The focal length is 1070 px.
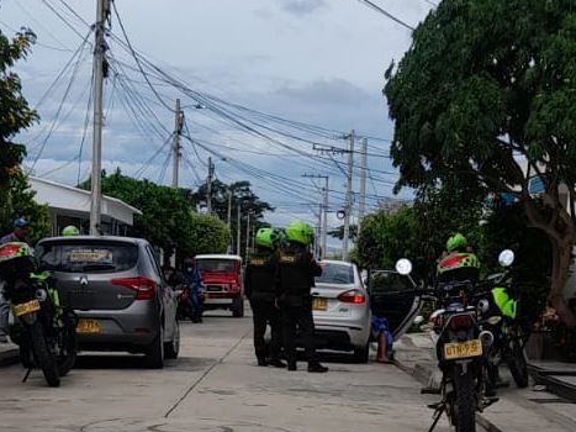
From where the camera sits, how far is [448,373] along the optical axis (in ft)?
27.3

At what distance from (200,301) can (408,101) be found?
51.9 ft

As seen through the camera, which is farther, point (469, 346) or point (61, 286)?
point (61, 286)

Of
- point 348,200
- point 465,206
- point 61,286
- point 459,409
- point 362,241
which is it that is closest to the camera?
point 459,409

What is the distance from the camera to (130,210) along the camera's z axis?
129 ft

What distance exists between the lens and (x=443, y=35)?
14.1m

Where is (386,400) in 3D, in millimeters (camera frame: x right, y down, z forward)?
(1082, 2022, 11633)

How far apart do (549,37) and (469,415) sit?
259 inches

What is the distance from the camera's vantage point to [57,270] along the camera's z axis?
13.2 meters

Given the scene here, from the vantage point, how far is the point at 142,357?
15.5 metres

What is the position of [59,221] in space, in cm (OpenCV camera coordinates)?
(-777, 19, 3637)

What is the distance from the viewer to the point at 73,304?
1303 cm

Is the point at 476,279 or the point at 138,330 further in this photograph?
the point at 138,330

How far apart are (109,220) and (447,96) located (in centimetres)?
2534

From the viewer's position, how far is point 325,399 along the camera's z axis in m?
11.2

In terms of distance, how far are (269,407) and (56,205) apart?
24.8 m

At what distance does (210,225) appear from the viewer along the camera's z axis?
63.1 metres

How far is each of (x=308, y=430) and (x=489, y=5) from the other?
6.93 meters

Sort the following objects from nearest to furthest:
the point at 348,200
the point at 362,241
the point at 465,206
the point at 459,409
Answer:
1. the point at 459,409
2. the point at 465,206
3. the point at 362,241
4. the point at 348,200

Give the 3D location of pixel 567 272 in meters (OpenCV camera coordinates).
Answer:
(4.14, 0.83, 15.72)

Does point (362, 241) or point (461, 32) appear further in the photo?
point (362, 241)

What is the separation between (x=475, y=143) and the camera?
13.4 metres

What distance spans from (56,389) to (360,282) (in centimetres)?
690
